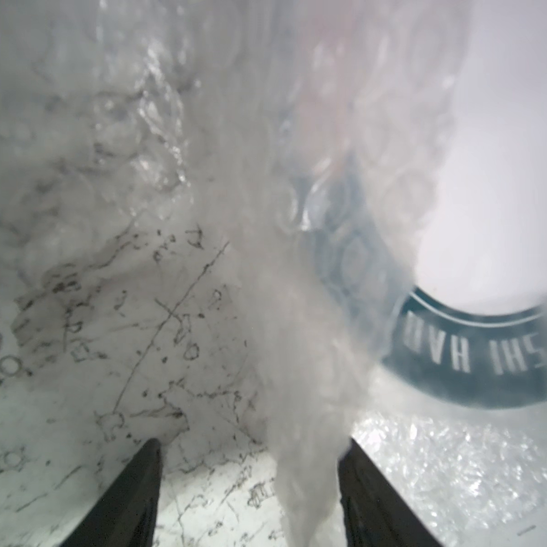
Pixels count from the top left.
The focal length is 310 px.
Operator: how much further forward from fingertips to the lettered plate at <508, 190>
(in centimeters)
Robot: roughly 3 cm
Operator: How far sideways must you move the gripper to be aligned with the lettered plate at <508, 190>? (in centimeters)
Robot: right 8 cm
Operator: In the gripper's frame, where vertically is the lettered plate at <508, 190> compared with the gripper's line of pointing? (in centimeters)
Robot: up 7 cm
